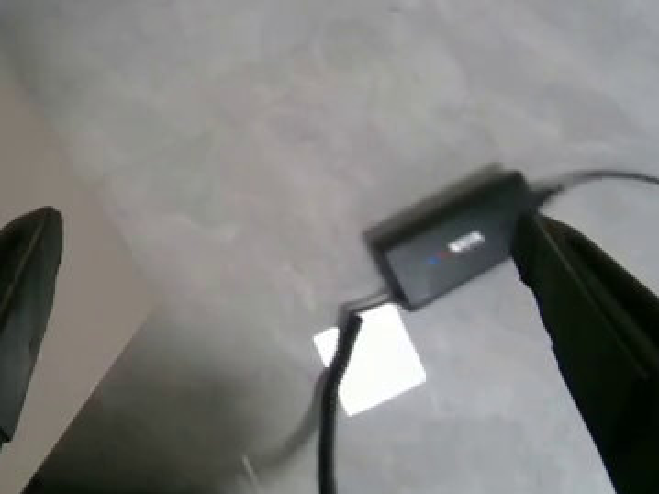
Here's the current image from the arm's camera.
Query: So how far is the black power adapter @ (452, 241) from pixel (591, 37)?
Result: 32.2 centimeters.
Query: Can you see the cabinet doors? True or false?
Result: False.
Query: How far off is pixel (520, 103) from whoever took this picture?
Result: 78.8 centimeters.
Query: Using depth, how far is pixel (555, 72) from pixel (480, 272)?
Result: 27.5 centimeters.
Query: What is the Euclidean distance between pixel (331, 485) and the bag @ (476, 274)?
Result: Bag not visible.
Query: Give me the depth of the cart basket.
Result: Not in frame.
